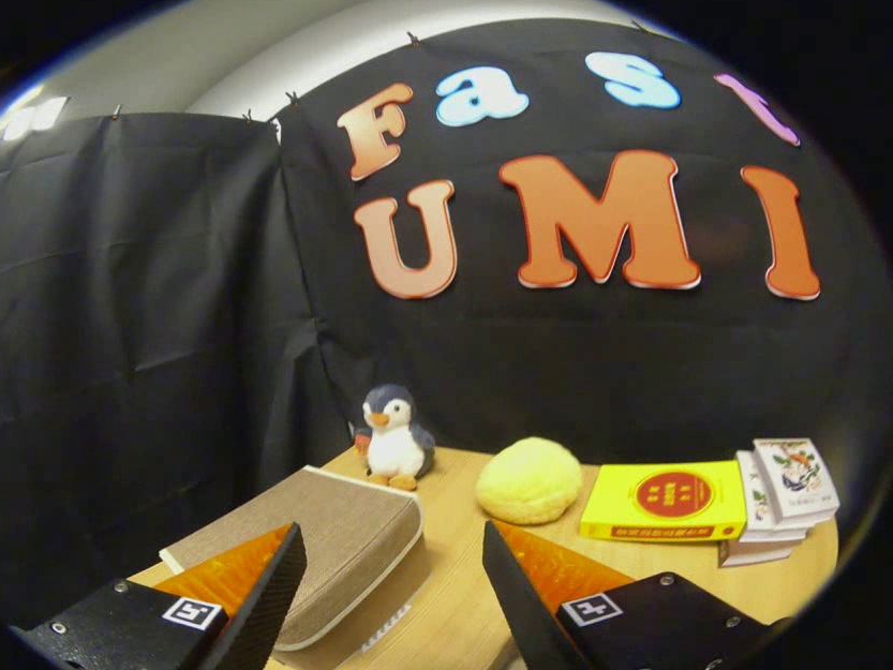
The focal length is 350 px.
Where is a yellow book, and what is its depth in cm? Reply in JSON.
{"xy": [665, 501], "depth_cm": 38.8}
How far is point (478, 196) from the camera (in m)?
0.648
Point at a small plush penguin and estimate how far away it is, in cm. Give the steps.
Location: (397, 436)
Opposite edges: (368, 439), (429, 433)
Size in pixels = sqrt((429 - 368)^2 + (439 - 433)^2) = 61 px
Real size ≈ 12.4 cm
Distance = focal length * real size / size in pixels = 350 * 12.4 / 61 = 71.1 cm
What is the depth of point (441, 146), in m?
0.643
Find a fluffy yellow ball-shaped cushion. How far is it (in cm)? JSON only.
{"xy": [527, 480], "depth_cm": 48.9}
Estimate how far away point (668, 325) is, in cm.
50.0
